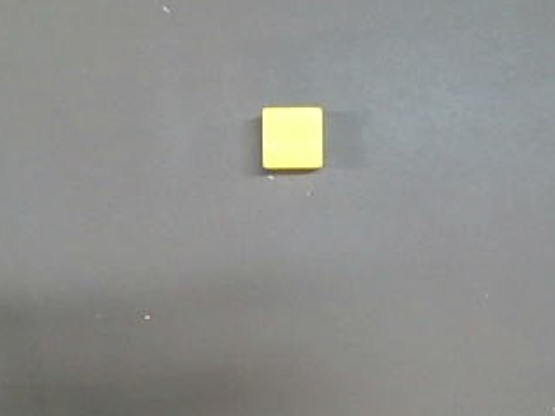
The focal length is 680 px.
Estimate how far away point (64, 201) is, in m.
0.62
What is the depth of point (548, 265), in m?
0.62
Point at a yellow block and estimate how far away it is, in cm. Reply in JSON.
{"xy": [293, 129], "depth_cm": 56.4}
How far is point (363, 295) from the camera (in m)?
0.63
